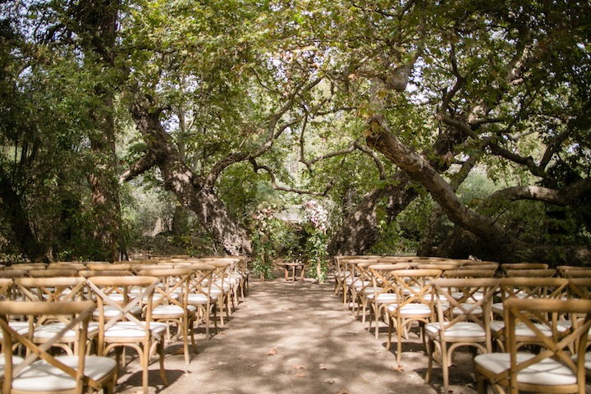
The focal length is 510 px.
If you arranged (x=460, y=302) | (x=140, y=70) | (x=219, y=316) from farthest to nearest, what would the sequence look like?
(x=140, y=70) > (x=219, y=316) > (x=460, y=302)

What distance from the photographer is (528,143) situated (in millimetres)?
20625

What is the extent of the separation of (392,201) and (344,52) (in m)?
4.71

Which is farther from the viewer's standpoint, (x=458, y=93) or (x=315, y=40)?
(x=458, y=93)

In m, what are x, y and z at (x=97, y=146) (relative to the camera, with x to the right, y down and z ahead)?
(-4.85, -1.24, 12.41)

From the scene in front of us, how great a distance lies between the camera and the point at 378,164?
13.0 metres

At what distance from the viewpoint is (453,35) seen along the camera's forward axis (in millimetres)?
8562

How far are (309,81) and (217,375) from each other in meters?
9.56

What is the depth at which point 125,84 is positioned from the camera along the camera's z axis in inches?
512

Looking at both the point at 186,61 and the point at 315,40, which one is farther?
the point at 186,61

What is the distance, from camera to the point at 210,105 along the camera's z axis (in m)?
15.3

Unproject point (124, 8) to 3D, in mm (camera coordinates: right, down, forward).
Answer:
(-4348, -4786, 12875)

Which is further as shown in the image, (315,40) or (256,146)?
(256,146)

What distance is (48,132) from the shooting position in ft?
34.4

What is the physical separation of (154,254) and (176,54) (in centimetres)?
1293

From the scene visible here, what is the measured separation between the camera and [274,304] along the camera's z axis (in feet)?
33.7

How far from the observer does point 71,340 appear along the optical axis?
3869mm

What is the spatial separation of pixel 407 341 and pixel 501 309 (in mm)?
1546

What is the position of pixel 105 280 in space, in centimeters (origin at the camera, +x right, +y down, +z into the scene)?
(-150, 66, 400)

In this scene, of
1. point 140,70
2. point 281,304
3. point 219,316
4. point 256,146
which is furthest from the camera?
point 256,146

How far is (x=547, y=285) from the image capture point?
3.84 meters

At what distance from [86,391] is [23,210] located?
950 centimetres

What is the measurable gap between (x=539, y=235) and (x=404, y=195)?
11.8ft
